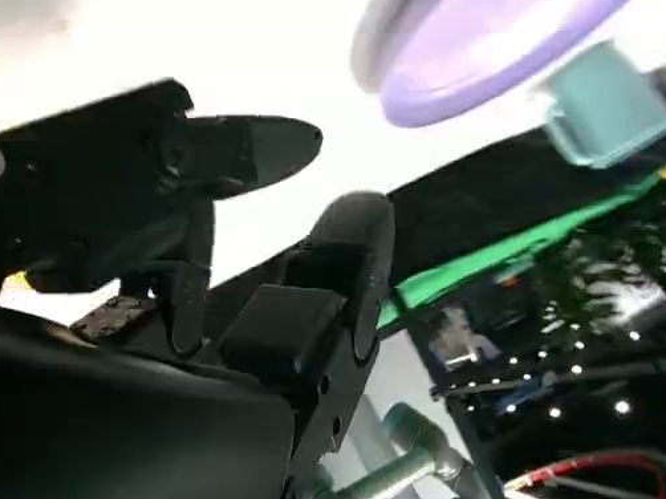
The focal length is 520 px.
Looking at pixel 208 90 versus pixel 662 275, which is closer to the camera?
pixel 208 90

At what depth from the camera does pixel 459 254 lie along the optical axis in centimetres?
92.8

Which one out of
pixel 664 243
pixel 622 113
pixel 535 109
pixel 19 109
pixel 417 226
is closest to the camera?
pixel 19 109

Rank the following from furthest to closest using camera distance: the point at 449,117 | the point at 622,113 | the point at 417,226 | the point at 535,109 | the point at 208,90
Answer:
the point at 417,226, the point at 535,109, the point at 622,113, the point at 449,117, the point at 208,90

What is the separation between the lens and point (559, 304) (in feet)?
14.448

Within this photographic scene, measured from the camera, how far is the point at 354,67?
29.7cm

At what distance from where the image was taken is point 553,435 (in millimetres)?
4755

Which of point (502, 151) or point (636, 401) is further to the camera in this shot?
point (636, 401)

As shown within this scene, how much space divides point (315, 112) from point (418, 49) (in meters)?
0.070

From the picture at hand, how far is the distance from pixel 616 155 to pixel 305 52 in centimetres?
36.3

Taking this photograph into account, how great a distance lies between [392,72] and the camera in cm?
27.6

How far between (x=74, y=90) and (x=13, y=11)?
0.044m

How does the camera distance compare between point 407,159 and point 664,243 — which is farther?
point 664,243

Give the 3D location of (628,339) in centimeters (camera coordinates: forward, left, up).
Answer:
(455.0, -252.3, -77.2)

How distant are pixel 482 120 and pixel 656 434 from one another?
15.654 ft

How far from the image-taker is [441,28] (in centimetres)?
30.3

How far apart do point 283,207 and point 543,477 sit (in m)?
5.100

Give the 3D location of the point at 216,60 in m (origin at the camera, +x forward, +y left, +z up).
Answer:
(0.236, 0.053, 0.086)

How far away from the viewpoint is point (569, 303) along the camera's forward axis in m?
4.371

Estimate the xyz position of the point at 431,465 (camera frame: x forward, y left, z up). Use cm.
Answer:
(131.7, -25.1, -55.1)

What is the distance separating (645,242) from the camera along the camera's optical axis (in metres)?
4.232

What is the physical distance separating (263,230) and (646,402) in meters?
4.879

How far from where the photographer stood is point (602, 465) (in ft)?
14.501
